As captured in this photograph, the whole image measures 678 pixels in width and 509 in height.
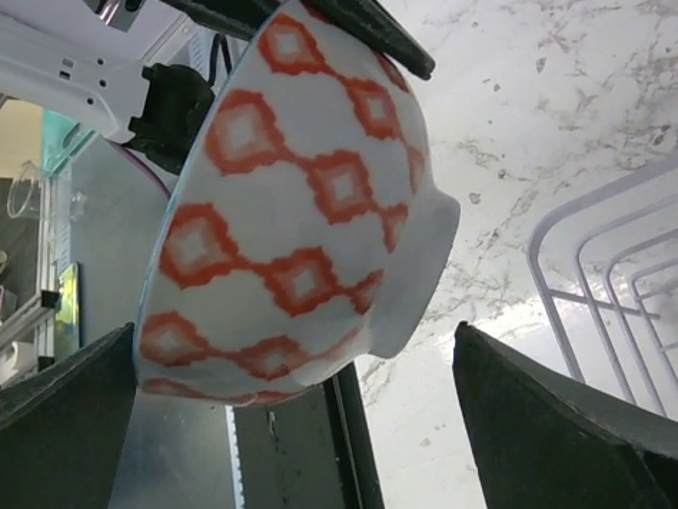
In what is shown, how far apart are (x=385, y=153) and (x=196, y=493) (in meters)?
0.516

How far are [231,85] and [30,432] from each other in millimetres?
72

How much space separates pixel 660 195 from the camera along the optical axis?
0.340 meters

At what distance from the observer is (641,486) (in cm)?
7.0

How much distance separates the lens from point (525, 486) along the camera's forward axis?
0.105 meters

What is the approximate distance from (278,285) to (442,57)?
0.404m

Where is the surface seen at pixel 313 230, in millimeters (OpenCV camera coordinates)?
(-5, -5, 113)

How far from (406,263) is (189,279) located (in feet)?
0.175

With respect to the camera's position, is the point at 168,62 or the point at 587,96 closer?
the point at 587,96

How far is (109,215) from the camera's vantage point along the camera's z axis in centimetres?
79.7

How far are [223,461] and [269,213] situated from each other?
0.475m

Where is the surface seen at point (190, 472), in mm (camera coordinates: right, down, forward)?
(-151, 222, 555)

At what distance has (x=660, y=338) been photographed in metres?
0.323

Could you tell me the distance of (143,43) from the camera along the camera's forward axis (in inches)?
32.02

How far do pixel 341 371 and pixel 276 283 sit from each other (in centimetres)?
36.5

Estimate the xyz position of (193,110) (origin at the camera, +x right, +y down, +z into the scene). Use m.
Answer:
(-0.130, -0.129, 0.495)

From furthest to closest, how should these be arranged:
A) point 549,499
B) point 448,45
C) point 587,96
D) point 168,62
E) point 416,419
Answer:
point 168,62 → point 448,45 → point 416,419 → point 587,96 → point 549,499

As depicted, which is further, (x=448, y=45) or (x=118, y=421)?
(x=448, y=45)

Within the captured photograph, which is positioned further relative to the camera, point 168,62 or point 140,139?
point 168,62

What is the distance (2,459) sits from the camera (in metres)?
0.079

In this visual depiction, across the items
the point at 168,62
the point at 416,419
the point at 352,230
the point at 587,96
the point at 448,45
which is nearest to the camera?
the point at 352,230

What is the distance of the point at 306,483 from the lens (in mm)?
457

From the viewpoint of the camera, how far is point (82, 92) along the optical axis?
0.440 meters
